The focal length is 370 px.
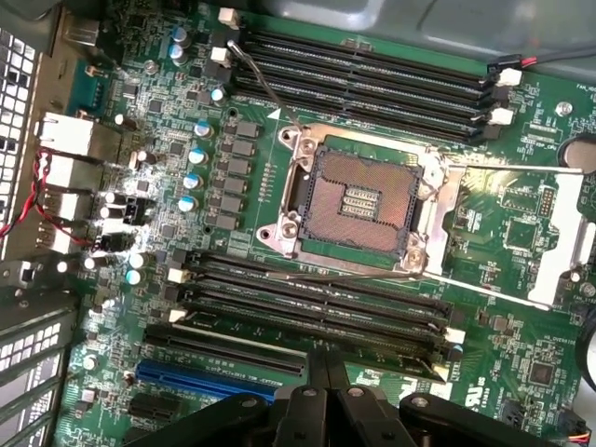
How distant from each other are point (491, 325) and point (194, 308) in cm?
16.5

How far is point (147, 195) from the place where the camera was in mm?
206

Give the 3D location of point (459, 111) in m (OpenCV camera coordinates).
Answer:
(0.088, -0.063, 0.198)

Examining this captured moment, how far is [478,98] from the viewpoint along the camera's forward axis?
19.7 centimetres

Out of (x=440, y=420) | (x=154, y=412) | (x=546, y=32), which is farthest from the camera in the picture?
(x=154, y=412)

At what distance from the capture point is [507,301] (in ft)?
0.668

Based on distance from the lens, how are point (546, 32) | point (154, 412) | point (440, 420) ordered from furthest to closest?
point (154, 412) → point (546, 32) → point (440, 420)

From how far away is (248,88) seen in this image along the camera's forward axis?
200mm

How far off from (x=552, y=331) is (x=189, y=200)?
0.702ft

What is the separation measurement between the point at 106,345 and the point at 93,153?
10.9cm

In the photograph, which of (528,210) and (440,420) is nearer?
(440,420)

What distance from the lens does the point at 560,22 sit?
15.9cm

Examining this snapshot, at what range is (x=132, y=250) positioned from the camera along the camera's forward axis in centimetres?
20.7

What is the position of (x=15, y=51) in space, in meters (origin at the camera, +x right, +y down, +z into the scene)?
(-0.121, -0.076, 0.156)

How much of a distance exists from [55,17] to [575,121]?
0.894 ft

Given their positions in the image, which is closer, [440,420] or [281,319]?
[440,420]

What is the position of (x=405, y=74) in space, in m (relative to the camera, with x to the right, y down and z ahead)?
(0.059, -0.084, 0.200)

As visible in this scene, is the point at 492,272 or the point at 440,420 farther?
the point at 492,272

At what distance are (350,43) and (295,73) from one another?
0.113 ft

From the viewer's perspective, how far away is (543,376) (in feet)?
0.668

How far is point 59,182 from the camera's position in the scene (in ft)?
0.584

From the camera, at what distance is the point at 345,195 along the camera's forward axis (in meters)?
0.204

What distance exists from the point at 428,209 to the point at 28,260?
21.0 centimetres
